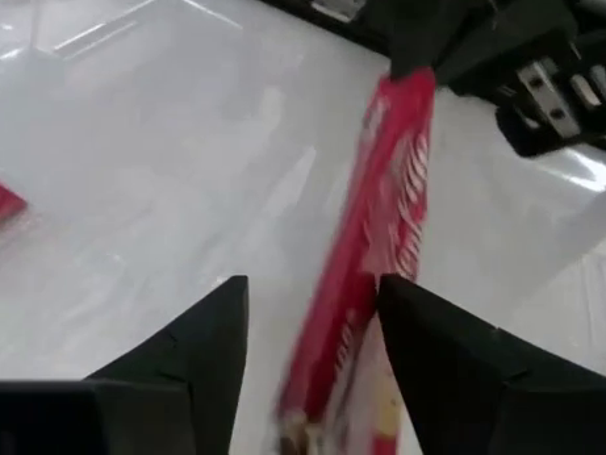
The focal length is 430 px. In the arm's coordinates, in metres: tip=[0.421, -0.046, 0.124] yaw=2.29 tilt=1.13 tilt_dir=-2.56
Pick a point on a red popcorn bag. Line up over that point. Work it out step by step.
Red popcorn bag: pixel (362, 389)
Where the gripper would land: (312, 296)
Error right in the picture ≈ 0.015 m
Error up in the picture ≈ -0.019 m
Picture right, in the arm's axes = (cos(yaw), sin(yaw)) = (cos(2.29), sin(2.29)) = (-0.659, 0.752)
Picture up, in the arm's axes = (-sin(yaw), cos(yaw)) = (-0.752, -0.659)
Move = error right · picture right + error up · picture up = 0.015 · (-0.659, 0.752) + (-0.019) · (-0.752, -0.659) = (0.004, 0.024) m
New position = tip + move = (0.421, -0.046) + (0.004, 0.024) = (0.425, -0.022) m
Length of the move = √(0.004² + 0.024²) = 0.024 m
Lined up before moving (within 0.02 m)? 0.024 ≥ 0.02, so no
